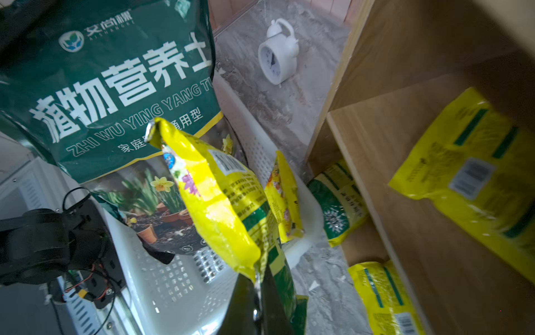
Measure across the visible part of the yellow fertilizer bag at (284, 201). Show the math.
Physical span ≈ 8.9 cm
Edges: (273, 167), (296, 237)
Apparent span = √((296 − 273)² + (237 − 167)²) = 74 px
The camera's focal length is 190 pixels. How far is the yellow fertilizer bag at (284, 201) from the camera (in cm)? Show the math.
Distance = focal length × physical span / apparent span = 190 × 8.9 / 74 = 22.9 cm
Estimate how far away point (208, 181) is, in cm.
6.9
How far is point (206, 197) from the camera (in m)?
0.070
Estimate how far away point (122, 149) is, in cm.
18.6
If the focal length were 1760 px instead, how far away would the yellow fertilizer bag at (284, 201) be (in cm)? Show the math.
Distance = focal length × physical span / apparent span = 1760 × 8.9 / 74 = 211.7 cm
